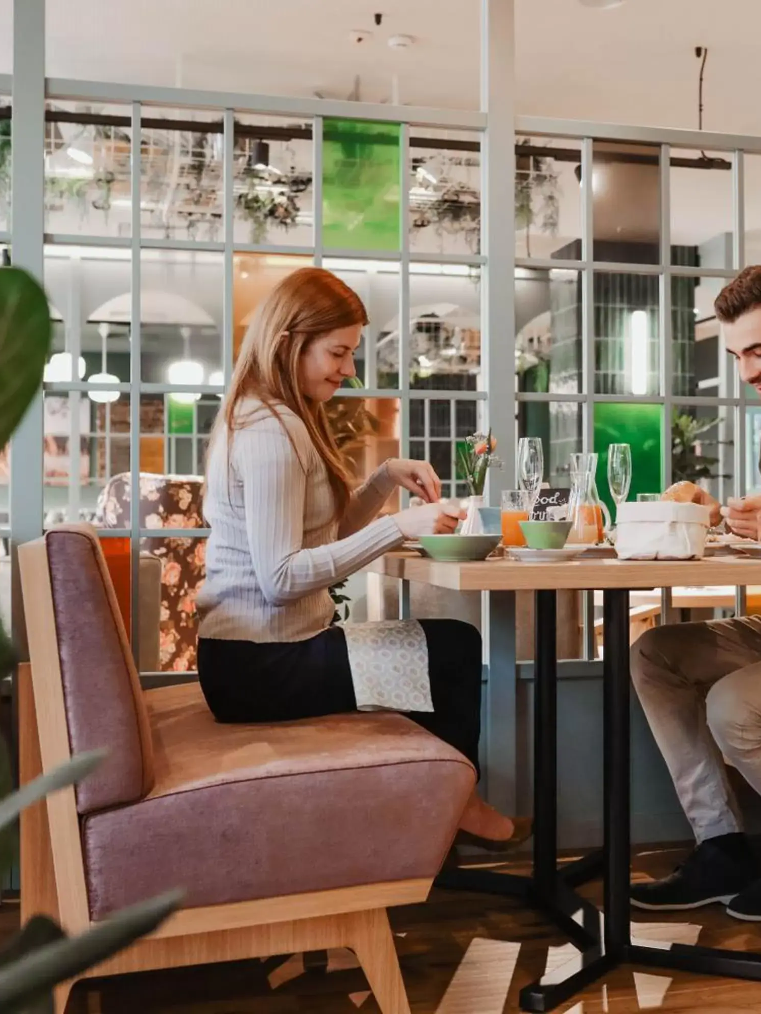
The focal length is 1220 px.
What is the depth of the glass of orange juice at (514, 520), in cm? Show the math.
Edge pixels: (514, 489), (516, 546)
Actual span ≈ 10.3 cm
Apparent span = √((516 − 514)² + (546 − 489)²) = 57 px
Depth = focal length × actual span / apparent span = 1220 × 10.3 / 57 = 220.5 cm
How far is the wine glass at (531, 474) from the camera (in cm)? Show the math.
Edge pixels: (530, 436), (529, 511)
Actual span ≈ 14.5 cm
Apparent span = √((530 − 529)² + (511 − 436)²) = 75 px
Depth = focal length × actual span / apparent span = 1220 × 14.5 / 75 = 235.9 cm
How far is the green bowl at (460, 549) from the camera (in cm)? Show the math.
Edge pixels: (419, 545), (499, 545)
Actual span ≈ 13.7 cm
Apparent span = 499 − 419 = 80 px
Depth = focal length × actual span / apparent span = 1220 × 13.7 / 80 = 208.9 cm
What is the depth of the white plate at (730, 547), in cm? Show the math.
Edge pixels: (707, 543), (760, 544)
Actual span ≈ 10.9 cm
Apparent span = √((760 − 707)² + (544 − 543)²) = 53 px
Depth = focal length × actual span / apparent span = 1220 × 10.9 / 53 = 250.9 cm
